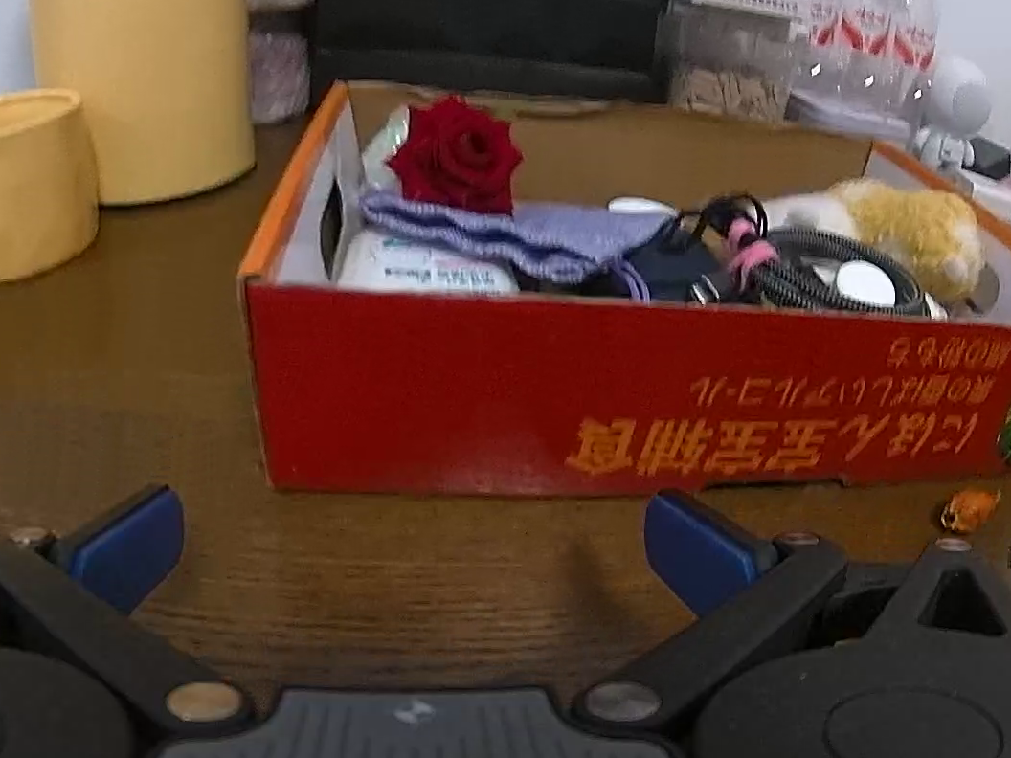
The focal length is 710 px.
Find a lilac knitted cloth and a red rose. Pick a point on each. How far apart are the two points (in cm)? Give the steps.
Lilac knitted cloth: pixel (566, 245), depth ≈ 22.5 cm
Red rose: pixel (460, 159), depth ≈ 29.5 cm
Offset in the image plane ≈ 5.3 cm
Depth offset = 29.5 - 22.5 = 7.0 cm
Straight-line distance = sqrt(offset in the image plane^2 + depth offset^2) = sqrt(5.3^2 + 7.0^2) = 8.8 cm
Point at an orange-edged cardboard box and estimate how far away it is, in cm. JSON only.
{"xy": [401, 392], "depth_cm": 18.3}
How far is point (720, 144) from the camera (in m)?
0.370
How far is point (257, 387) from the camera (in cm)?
18.5
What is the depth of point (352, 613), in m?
0.172
